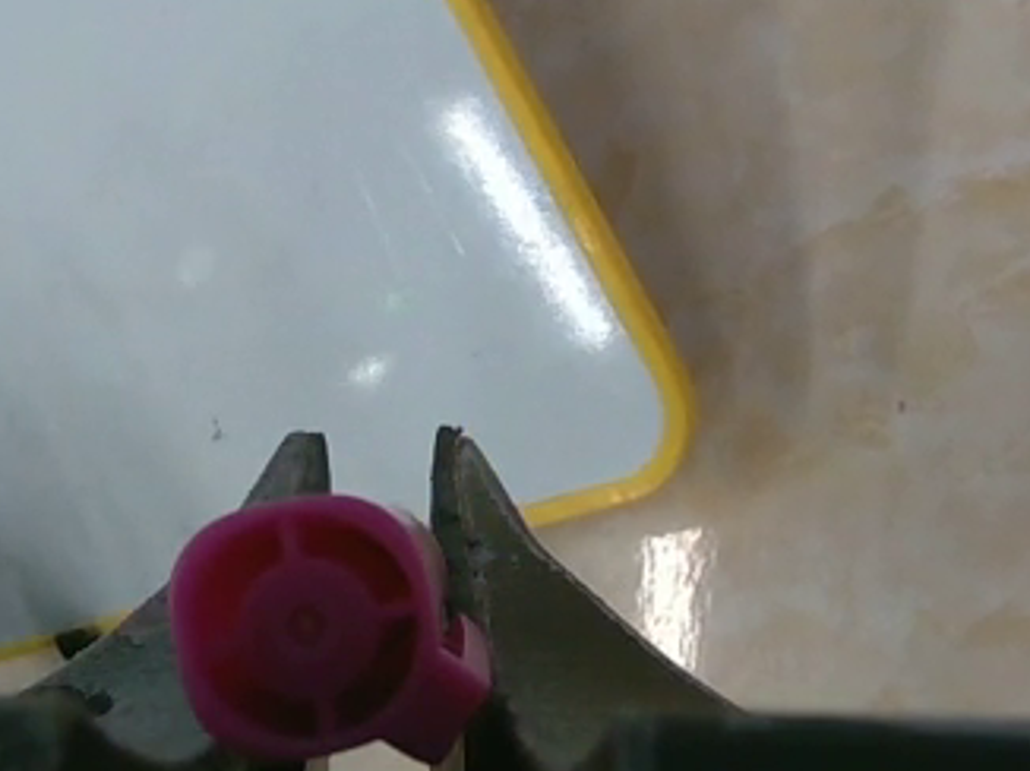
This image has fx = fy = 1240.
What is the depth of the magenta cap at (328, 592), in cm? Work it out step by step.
Actual size ≈ 1.4 cm
Edge pixels: (328, 497), (328, 753)
Apparent size = 753 - 497 = 256 px
Distance from the camera = focal length × actual size / apparent size = 1240 × 1.4 / 256 = 6.8 cm
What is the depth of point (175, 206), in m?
0.313
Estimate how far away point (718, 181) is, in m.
0.312
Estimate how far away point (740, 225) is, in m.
0.305
